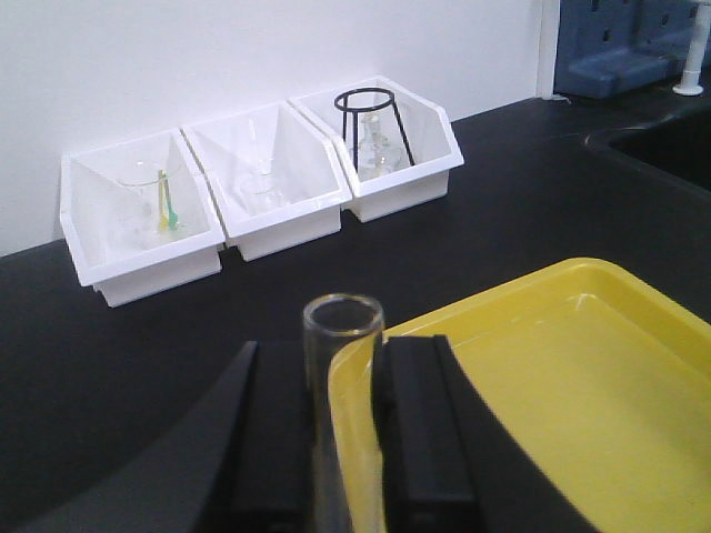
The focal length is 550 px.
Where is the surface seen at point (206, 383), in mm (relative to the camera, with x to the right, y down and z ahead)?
(-128, 133, 512)

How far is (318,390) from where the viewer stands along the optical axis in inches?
4.03

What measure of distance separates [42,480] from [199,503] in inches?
18.64

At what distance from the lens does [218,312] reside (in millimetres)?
596

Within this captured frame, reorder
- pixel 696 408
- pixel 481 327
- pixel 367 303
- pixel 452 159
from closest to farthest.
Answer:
1. pixel 367 303
2. pixel 696 408
3. pixel 481 327
4. pixel 452 159

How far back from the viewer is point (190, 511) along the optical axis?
0.211ft

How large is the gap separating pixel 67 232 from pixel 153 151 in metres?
0.21

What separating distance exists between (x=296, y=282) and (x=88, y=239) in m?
0.24

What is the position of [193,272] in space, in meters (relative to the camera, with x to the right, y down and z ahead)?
(-0.175, 0.037, 0.641)

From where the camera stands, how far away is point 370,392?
0.10 meters

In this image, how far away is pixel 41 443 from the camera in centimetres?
47.9

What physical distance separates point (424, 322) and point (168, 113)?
18.71 inches

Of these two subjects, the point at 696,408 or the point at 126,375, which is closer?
the point at 696,408

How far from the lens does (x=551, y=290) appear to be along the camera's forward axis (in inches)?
21.06

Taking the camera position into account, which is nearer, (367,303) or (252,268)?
(367,303)

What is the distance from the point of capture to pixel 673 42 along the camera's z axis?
3.243 feet

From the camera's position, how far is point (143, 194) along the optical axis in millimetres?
717

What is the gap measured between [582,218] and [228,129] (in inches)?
19.17

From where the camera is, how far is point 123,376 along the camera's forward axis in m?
0.53

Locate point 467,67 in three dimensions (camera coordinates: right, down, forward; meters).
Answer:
(0.204, -0.287, 0.908)

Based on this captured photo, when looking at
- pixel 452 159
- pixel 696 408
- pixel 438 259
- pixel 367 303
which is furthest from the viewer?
pixel 452 159

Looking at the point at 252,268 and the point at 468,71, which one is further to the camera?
the point at 468,71

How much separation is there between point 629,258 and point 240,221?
0.42 meters
